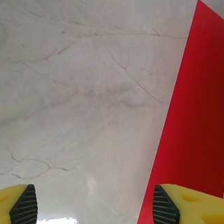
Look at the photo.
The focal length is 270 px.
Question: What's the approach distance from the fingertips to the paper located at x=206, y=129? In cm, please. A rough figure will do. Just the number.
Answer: 13

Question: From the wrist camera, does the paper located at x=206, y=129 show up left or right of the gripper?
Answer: right

